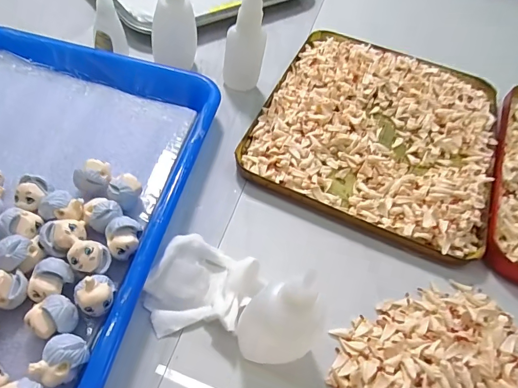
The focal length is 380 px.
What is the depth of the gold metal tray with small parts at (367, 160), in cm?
35.1
